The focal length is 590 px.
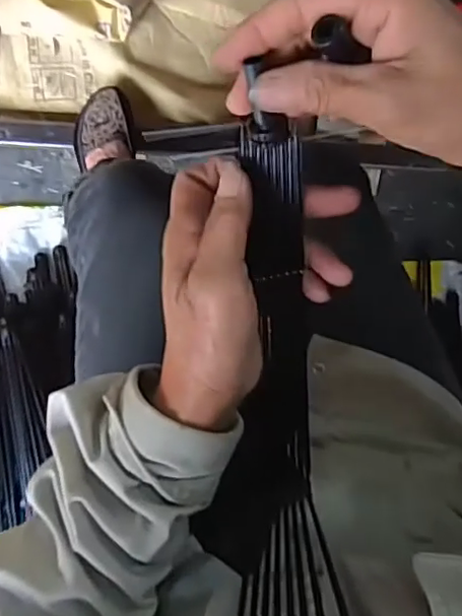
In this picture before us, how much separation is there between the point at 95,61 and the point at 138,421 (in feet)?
2.591

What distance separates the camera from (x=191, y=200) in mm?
283

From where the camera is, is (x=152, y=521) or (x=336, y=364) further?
(x=336, y=364)

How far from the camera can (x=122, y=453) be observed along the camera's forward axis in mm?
280

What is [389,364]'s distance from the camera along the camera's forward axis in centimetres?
45.3

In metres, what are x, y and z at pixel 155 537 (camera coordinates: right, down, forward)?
(-0.032, 0.099, 0.284)

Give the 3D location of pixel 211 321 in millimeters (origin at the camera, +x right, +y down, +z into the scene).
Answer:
(-7, 4, 257)

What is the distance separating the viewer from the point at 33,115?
92.5 centimetres

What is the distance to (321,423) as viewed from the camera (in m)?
0.467

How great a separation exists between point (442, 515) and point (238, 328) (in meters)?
0.238

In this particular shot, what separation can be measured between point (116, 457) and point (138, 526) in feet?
0.105

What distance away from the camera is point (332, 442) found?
1.514 ft

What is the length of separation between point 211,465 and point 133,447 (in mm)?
38

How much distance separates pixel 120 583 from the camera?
28.7 cm

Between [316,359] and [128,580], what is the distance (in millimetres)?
228

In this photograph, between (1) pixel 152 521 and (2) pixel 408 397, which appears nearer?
(1) pixel 152 521

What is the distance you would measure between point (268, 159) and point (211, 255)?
0.055 metres

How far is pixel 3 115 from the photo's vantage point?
3.037ft

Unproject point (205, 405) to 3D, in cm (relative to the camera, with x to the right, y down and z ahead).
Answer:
(-1.0, 4.1, 27.3)

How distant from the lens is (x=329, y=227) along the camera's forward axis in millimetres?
573
